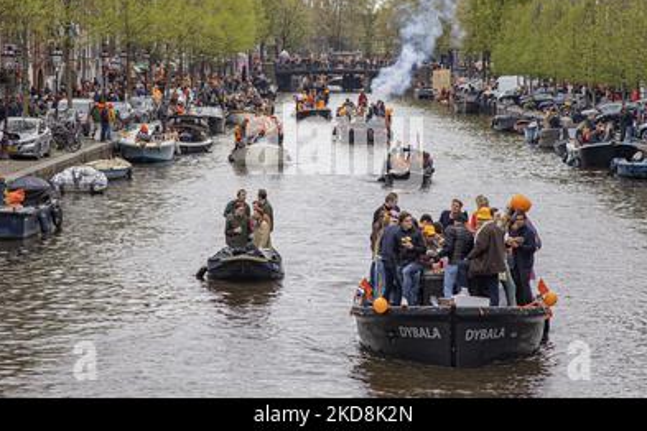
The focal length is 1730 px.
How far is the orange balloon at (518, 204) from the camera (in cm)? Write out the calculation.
Edges: (508, 204), (532, 204)
Physical size ~ 38.7 cm
Apparent size = 532 - 508 = 24 px
Distance from the camera = focal length * physical size / apparent size = 1730 * 38.7 / 24 = 2789.6 cm
